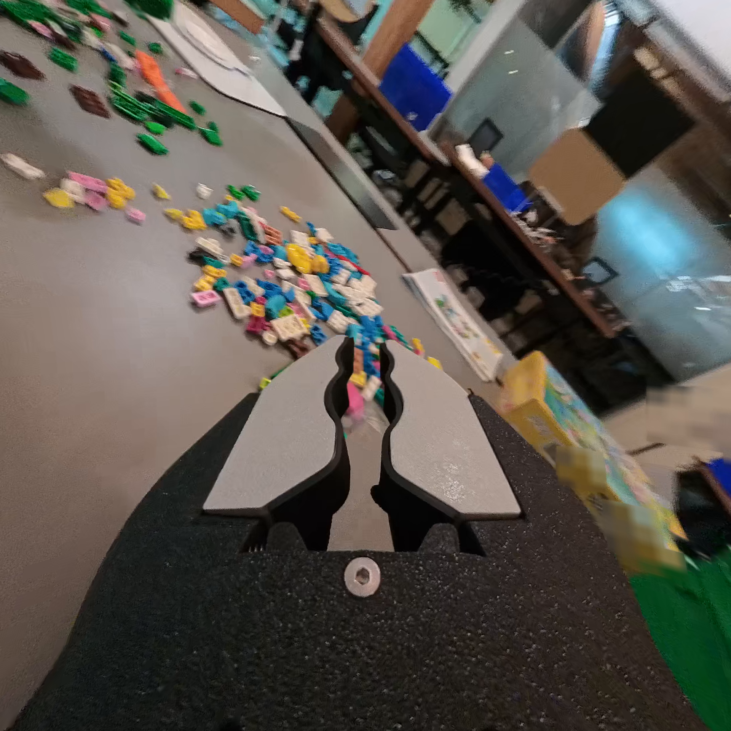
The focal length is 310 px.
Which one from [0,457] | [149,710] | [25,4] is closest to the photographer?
[149,710]

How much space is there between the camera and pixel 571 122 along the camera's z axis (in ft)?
9.48

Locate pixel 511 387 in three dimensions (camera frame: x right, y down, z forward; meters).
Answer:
(0.209, 0.031, 0.440)

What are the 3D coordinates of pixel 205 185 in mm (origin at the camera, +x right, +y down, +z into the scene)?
(-144, -162, 275)

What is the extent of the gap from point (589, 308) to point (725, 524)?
58.33 inches

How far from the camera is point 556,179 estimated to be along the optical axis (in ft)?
4.44

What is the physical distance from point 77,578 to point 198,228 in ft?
0.74

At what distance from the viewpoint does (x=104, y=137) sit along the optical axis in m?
0.23

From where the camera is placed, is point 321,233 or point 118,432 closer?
point 118,432

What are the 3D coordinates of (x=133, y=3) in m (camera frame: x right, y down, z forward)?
(-0.151, -0.234, 0.199)

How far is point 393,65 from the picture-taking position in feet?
5.14

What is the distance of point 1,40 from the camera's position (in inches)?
8.51

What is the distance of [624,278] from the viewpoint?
305.2cm

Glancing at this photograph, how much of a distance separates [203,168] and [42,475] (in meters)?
0.29

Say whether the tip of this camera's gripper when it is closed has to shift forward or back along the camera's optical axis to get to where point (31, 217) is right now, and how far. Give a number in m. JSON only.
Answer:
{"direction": "forward", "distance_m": 0.020}

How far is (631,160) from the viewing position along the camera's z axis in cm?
118.8

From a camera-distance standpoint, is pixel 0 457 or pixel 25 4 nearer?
pixel 0 457

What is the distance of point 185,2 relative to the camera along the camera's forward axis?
517 mm

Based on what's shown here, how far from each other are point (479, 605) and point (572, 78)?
4.26 m

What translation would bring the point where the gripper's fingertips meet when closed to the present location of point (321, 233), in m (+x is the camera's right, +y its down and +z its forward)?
(-0.052, -0.144, 0.215)

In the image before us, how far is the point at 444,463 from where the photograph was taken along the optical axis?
0.07 meters

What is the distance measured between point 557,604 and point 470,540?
16 millimetres

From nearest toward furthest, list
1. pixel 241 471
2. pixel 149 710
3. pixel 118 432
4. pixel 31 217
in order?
pixel 149 710 → pixel 241 471 → pixel 118 432 → pixel 31 217

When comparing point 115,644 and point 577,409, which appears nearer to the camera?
point 115,644

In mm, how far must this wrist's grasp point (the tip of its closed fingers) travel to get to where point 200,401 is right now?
98

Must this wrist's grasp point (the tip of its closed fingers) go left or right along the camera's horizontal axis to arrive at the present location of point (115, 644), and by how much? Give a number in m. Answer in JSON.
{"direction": "left", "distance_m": 0.037}

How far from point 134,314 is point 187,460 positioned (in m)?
0.14
